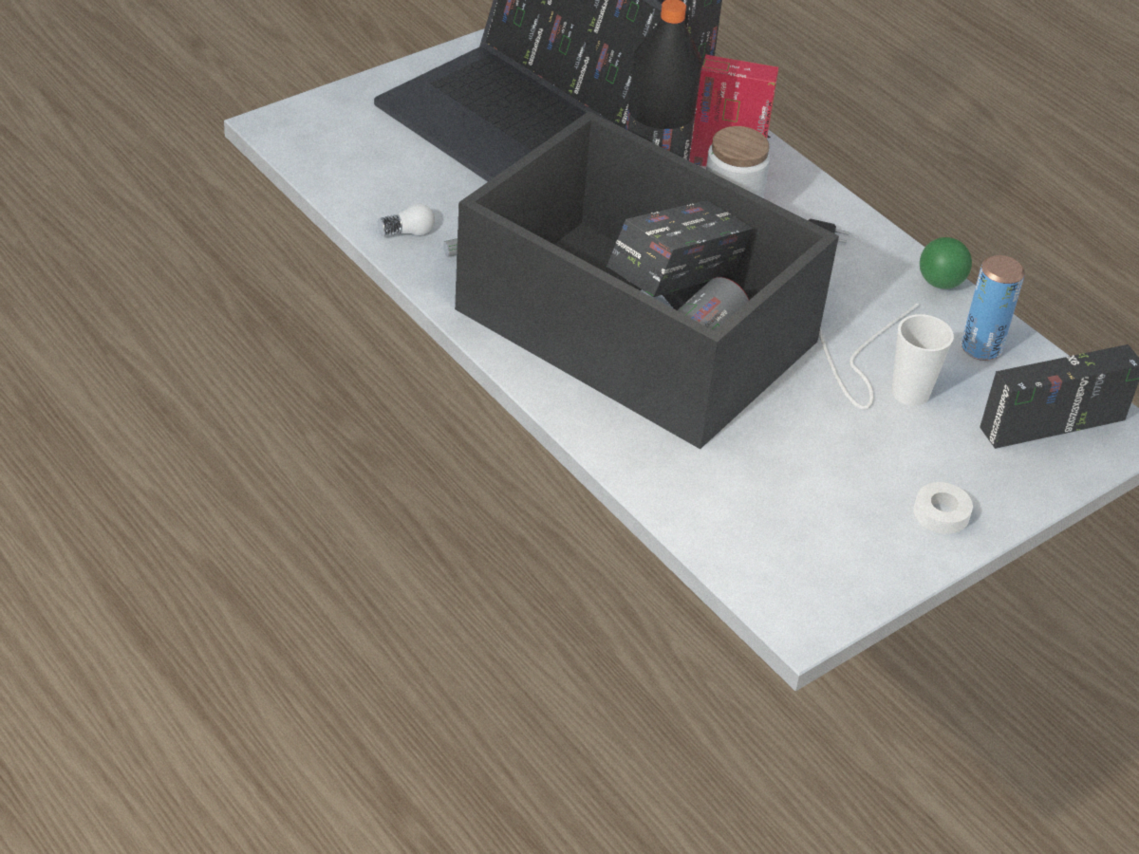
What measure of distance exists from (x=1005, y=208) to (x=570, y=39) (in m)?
1.502

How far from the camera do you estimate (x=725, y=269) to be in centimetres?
246.5

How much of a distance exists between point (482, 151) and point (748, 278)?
17.96 inches

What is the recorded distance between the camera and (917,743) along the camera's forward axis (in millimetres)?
3048

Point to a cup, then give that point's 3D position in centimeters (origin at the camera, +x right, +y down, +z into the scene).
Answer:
[919, 357], at (41.8, -8.3, 239.4)

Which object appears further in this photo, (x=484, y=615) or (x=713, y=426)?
(x=484, y=615)

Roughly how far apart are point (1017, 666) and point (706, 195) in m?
1.088

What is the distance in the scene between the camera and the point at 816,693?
310.5 centimetres

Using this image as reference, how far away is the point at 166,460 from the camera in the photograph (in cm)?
337.4

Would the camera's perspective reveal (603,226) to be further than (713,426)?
Yes

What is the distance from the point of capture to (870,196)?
4045 mm

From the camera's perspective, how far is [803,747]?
302.8 centimetres

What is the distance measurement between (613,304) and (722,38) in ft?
7.326

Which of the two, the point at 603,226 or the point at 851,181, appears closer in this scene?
the point at 603,226

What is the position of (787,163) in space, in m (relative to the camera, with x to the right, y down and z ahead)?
(0.305, -0.369, 2.807)

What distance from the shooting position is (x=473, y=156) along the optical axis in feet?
9.022

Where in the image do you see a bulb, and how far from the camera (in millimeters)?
(408, 221), 2606 millimeters

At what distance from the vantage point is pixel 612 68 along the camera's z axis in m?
2.796

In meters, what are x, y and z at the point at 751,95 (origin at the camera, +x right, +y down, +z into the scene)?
(0.244, -0.446, 2.695)
